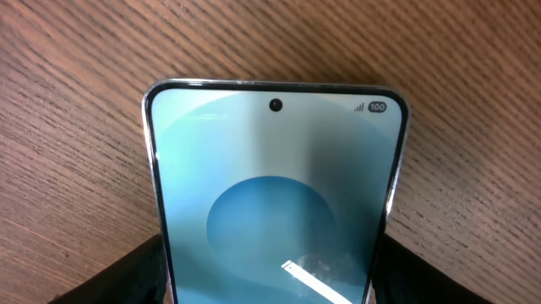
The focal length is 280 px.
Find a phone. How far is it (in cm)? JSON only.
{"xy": [275, 153], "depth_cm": 7.6}
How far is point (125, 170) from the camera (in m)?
0.090
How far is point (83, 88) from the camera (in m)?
0.080
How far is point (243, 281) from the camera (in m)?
0.091
